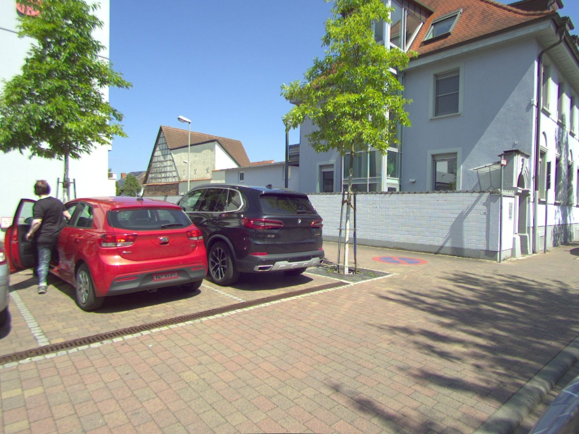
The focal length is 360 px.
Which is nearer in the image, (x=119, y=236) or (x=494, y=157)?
(x=119, y=236)

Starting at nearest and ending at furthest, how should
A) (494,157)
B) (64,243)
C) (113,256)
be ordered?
(113,256) → (64,243) → (494,157)

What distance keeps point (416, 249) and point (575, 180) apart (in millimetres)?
10818

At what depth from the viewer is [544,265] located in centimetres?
954

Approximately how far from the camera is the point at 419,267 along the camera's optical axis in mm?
8591

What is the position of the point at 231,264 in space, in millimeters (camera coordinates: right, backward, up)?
(-987, -6065, -775)

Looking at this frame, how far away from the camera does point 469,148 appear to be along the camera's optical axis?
44.2 ft

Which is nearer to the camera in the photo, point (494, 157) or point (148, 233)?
point (148, 233)

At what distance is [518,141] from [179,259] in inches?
480

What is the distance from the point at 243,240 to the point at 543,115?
1227 cm

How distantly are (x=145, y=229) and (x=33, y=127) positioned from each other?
4860 millimetres

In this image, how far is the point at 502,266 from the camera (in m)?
9.19

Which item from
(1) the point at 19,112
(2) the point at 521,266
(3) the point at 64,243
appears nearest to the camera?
(3) the point at 64,243

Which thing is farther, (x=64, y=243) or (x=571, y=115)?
(x=571, y=115)

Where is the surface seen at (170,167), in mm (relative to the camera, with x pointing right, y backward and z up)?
(-15811, -47359, 6323)

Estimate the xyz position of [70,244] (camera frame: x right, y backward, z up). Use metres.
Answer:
(-3.37, -5.47, -0.41)

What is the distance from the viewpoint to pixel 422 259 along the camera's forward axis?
1004cm

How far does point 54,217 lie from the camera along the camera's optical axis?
5.55 m

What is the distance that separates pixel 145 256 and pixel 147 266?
0.14 meters

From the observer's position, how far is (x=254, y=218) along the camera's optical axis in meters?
5.74

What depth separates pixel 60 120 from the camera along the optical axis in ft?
24.7

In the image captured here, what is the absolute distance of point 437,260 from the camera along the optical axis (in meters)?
9.77

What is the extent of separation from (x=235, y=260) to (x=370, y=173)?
1022cm
